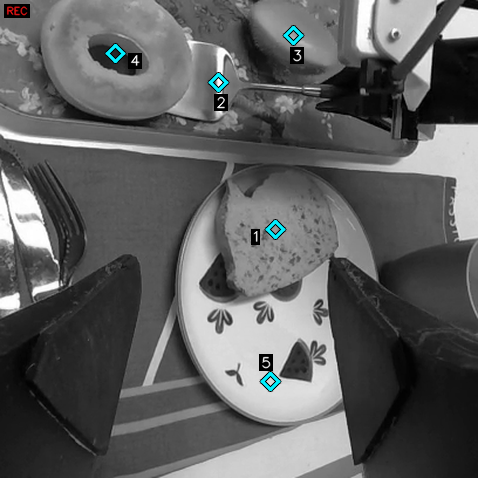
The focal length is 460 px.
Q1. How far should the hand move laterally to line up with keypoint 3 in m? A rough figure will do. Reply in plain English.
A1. Around 0.04 m to the right.

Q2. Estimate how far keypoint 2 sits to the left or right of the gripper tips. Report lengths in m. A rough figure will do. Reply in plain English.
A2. 0.02 m to the left to line up with keypoint 2.

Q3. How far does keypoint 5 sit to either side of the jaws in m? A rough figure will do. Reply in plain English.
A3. Close to 0.02 m to the right.

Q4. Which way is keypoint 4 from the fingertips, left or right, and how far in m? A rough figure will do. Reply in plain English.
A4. Something like 0.09 m to the left.

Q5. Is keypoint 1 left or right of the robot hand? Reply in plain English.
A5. Keypoint 1? right.

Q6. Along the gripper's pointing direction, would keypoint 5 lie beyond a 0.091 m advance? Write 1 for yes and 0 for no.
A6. 0

